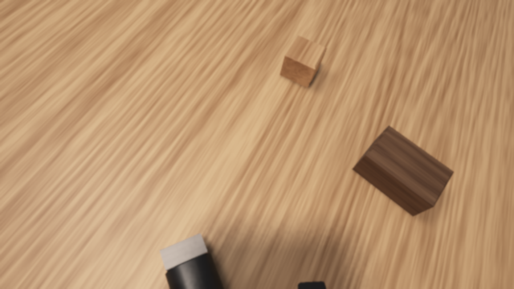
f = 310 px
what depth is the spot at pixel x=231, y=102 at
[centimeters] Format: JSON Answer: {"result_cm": 20.2}
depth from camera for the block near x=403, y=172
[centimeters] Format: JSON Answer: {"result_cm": 16.7}
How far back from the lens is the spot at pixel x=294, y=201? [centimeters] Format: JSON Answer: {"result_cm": 17.6}
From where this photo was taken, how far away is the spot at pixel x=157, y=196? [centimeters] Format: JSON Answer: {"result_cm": 16.8}
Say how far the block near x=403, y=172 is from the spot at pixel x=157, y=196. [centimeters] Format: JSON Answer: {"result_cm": 13.2}
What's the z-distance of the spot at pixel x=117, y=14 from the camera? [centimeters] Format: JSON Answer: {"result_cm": 22.6}
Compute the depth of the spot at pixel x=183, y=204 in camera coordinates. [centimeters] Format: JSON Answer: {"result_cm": 16.8}
